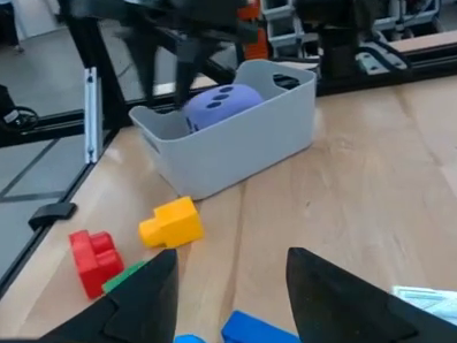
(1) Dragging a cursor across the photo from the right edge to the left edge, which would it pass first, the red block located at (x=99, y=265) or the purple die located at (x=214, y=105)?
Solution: The purple die
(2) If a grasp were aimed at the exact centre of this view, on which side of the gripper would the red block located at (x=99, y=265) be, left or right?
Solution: Left
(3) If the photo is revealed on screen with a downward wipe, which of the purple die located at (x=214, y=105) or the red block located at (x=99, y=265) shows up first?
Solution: The purple die
